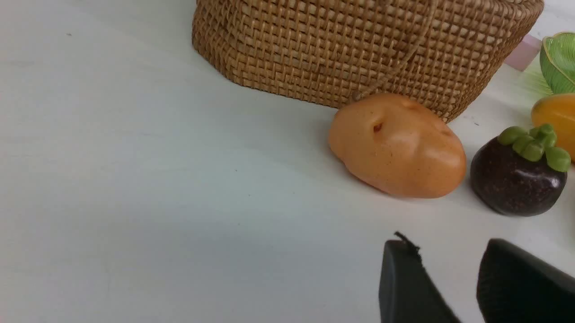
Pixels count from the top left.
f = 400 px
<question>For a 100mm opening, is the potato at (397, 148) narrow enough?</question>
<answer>Yes</answer>
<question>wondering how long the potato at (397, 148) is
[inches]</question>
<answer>Around 3.6in</answer>
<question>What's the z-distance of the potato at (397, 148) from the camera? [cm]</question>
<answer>Around 24.6cm</answer>
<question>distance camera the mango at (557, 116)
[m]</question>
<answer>Around 0.384m</answer>
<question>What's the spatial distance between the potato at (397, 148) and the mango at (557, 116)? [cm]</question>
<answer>Around 23.5cm</answer>
